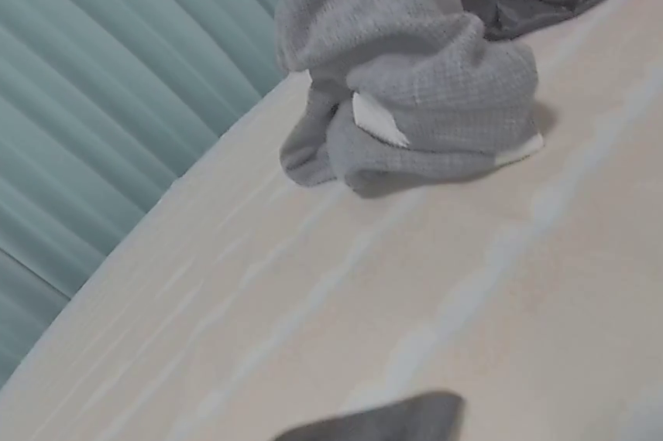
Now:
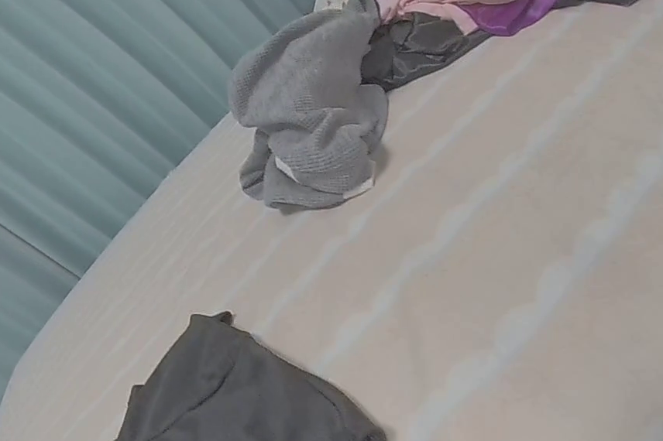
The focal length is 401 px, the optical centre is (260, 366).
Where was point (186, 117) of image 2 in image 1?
[194, 127]
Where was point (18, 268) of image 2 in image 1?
[5, 285]
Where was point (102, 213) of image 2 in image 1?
[99, 229]
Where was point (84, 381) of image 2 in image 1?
[52, 436]
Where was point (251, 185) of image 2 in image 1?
[299, 165]
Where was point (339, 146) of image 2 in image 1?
[503, 66]
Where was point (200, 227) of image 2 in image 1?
[217, 229]
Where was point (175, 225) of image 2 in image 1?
[181, 232]
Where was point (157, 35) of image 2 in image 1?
[166, 36]
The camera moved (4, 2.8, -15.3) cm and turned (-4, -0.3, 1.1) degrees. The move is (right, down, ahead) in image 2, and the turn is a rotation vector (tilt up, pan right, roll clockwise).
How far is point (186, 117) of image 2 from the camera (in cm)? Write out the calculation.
Same point in image 1: (194, 127)
Lens distortion: too large to triangulate
Depth by eye ≈ 129.9 cm
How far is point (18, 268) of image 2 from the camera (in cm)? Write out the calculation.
Same point in image 1: (5, 285)
Lens distortion: too large to triangulate
Depth by eye ≈ 147.0 cm
